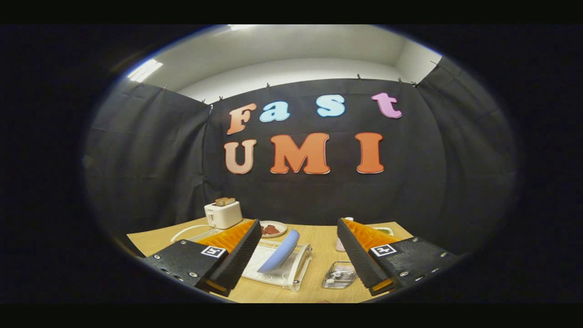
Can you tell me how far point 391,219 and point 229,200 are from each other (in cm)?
92.0

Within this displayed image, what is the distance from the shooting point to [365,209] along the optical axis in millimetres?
721

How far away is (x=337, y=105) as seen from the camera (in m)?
0.79

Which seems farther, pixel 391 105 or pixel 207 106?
pixel 207 106

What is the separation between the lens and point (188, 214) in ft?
3.02

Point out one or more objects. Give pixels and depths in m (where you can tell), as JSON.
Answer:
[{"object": "white dish rack", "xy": [298, 269]}, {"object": "clear wire-like basket", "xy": [339, 274]}, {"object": "pale blue plate", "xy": [280, 252]}, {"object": "wooden table", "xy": [319, 242], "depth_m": 0.571}, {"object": "bottle", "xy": [339, 244]}, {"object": "white toaster", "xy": [223, 214], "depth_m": 0.636}]

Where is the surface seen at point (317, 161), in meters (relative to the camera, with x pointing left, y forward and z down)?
(-0.117, 0.803, -0.054)

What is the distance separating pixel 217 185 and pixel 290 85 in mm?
992

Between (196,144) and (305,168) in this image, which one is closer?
(305,168)

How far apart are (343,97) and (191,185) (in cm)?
132.4

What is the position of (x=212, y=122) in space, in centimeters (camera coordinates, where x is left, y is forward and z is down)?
(70.7, 106.4, -46.1)

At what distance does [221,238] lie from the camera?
0.315 ft

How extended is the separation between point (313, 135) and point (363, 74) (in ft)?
2.80

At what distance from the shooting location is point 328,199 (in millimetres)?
773

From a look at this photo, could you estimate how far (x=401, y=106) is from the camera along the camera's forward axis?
26.65 inches

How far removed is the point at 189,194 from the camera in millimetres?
960

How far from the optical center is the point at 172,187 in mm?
838

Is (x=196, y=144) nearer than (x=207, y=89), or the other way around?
(x=196, y=144)
